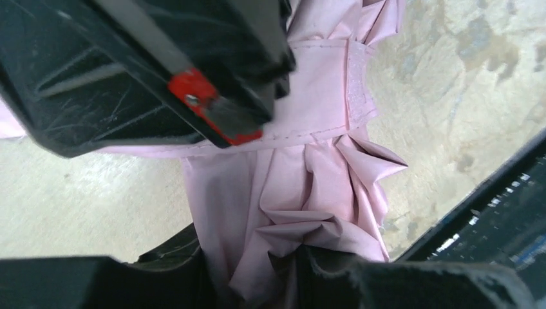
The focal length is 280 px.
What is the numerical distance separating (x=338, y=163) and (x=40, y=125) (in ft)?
0.32

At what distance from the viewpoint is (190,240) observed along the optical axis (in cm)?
9.1

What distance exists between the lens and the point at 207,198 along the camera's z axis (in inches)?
3.56

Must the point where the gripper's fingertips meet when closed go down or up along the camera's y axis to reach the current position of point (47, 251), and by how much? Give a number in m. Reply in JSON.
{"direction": "down", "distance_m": 0.026}

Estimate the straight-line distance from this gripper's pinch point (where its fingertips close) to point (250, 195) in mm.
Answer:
56

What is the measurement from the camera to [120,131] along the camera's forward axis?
0.275ft

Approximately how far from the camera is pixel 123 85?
7.3 centimetres

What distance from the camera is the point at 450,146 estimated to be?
18.0 centimetres

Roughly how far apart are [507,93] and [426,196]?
0.275 feet

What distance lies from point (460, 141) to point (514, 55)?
6.1 cm

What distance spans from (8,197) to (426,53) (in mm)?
234

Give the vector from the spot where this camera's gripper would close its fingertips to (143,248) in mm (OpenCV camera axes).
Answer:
(-68, 28, 8)

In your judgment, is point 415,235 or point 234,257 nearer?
point 234,257

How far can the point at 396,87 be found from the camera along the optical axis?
16.1 cm

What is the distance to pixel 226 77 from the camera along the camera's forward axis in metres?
0.04

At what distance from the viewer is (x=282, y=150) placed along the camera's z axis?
94 mm

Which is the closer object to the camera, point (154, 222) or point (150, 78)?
point (150, 78)

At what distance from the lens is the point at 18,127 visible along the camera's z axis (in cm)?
12.4

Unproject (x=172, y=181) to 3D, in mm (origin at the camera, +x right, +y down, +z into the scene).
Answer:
(-56, 14, 149)

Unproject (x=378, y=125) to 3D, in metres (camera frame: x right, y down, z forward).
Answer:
(0.061, -0.018, 0.166)

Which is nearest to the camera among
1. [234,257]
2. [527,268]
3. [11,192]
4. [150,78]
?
[150,78]

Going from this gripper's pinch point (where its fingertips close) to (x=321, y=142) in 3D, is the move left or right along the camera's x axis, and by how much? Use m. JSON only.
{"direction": "right", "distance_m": 0.023}

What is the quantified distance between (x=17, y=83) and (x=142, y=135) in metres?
0.04

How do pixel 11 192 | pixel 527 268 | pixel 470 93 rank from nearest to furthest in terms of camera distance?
pixel 11 192, pixel 470 93, pixel 527 268

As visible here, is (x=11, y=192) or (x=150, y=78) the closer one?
(x=150, y=78)

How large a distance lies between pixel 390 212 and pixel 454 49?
107 millimetres

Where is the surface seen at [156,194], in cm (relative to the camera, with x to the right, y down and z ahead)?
(-6.5, 2.1, 14.9)
